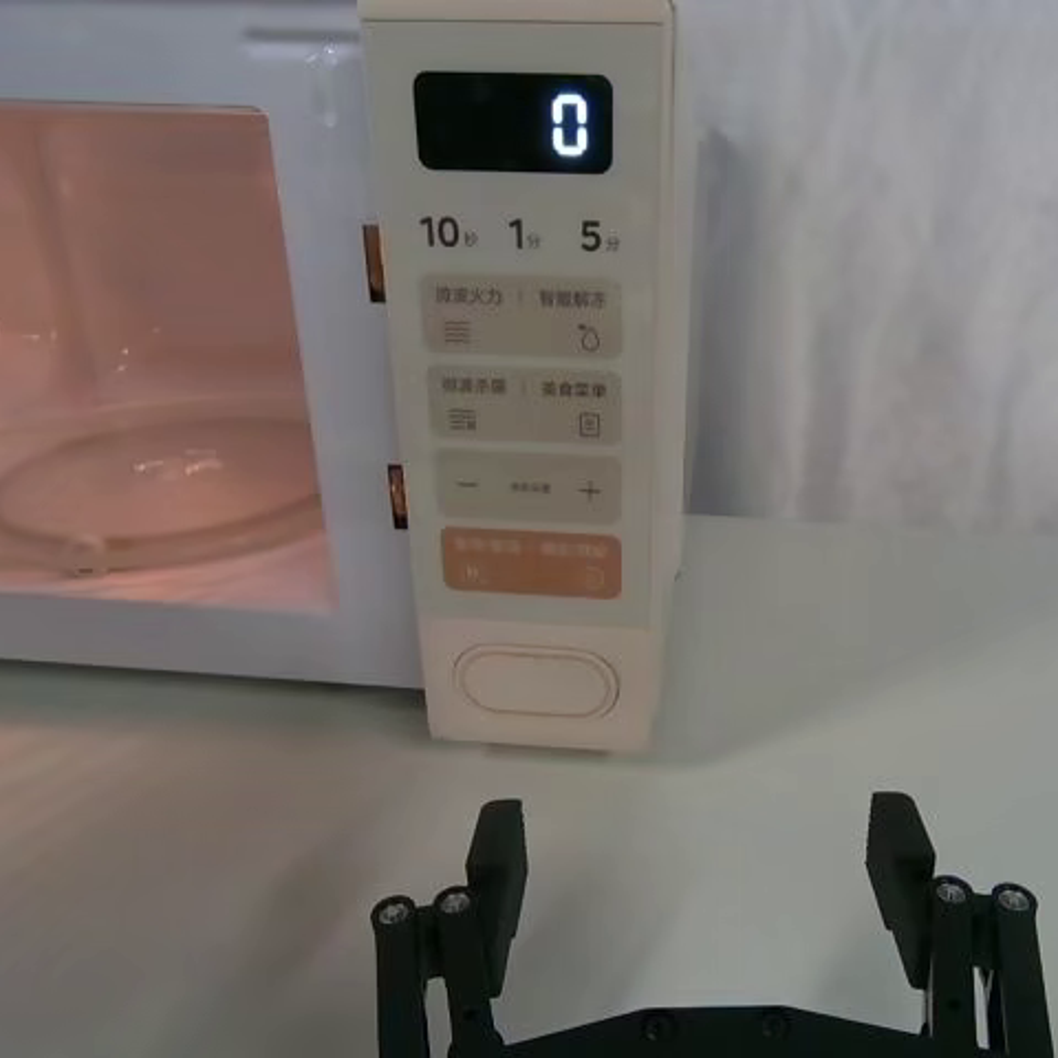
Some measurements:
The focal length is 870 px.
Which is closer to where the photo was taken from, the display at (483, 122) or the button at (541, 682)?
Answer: display
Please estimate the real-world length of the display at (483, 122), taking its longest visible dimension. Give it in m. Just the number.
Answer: 0.052
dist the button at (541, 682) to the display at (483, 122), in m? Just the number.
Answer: 0.176
